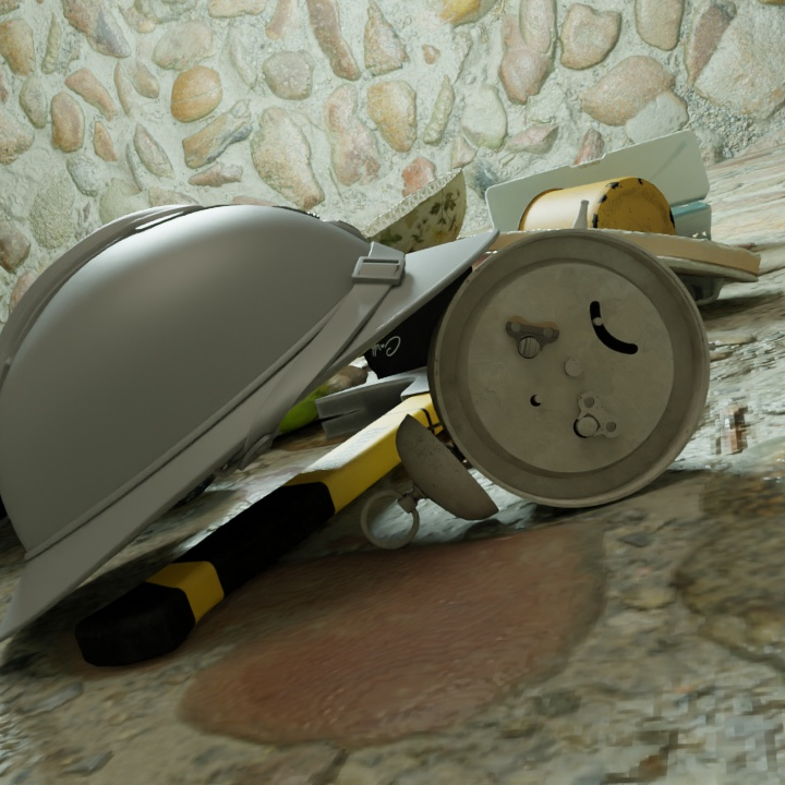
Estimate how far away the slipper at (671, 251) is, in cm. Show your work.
Opposite edges: (518, 232), (751, 282)
Actual span across the line of sight ≈ 17.9 cm
Apparent span = √((751 − 518)² + (282 − 232)²) = 238 px
Focal length ≈ 1000 px
Depth = focal length × actual span / apparent span = 1000 × 17.9 / 238 = 75.2 cm
